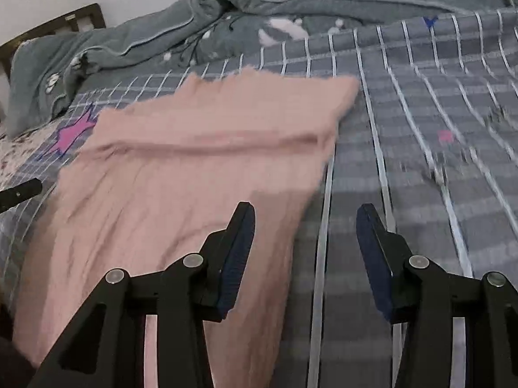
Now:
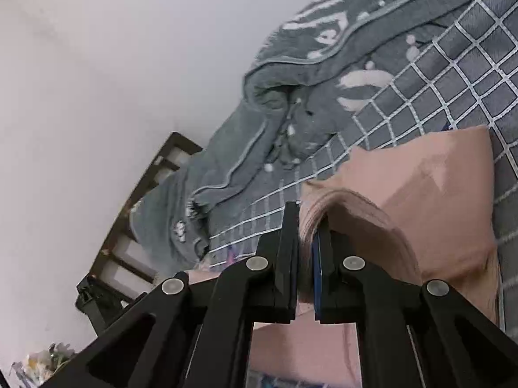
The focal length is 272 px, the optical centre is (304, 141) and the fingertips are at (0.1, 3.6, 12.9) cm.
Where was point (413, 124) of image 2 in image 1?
[303, 70]
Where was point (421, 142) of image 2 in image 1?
[304, 79]
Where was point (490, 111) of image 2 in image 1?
[367, 83]
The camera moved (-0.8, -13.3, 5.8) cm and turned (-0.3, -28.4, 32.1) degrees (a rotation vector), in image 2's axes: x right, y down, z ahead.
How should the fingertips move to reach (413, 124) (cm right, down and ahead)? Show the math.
In image 1: (303, 70)
Lens distortion: small
Without the rotation = (303, 70) rotated by (0.3, 28.4, -32.1) degrees = (397, 35)
Shift in y = 35 − 124 = -89 px
Pixels from centre = 35 − 141 = -106 px
Depth = (focal length × move down − pixels from centre × move ahead) / shift = (272 × (-13.3) − (-106) × 5.8) / (-89) = (-3617.6 − (-614.8)) / (-89) = -3002.8 / (-89) = 33.7 cm
Right of the camera ≈ 14.3 cm
Down from the camera ≈ -2.3 cm
From the fingertips = (right, down, depth) − fingertips = (14.3, -2.3, 33.7) − (0.1, 3.6, 12.9) = (14.2, -5.9, 20.8) cm
Would the fingertips close on that exact spot? no
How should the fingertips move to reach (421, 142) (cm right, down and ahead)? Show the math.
In image 1: (304, 79)
Lens distortion: small
Without the rotation = (304, 79) rotated by (0.3, 28.4, -32.1) degrees = (403, 42)
Shift in y = 42 − 142 = -100 px
Pixels from centre = 42 − 141 = -99 px
Depth = (focal length × move down − pixels from centre × move ahead) / shift = (272 × (-13.3) − (-99) × 5.8) / (-100) = (-3617.6 − (-574.2)) / (-100) = -3043.4 / (-100) = 30.4 cm
Right of the camera ≈ 14.0 cm
Down from the camera ≈ 0.1 cm
From the fingertips = (right, down, depth) − fingertips = (14.0, 0.1, 30.4) − (0.1, 3.6, 12.9) = (13.9, -3.5, 17.5) cm
Would the fingertips close on that exact spot? no
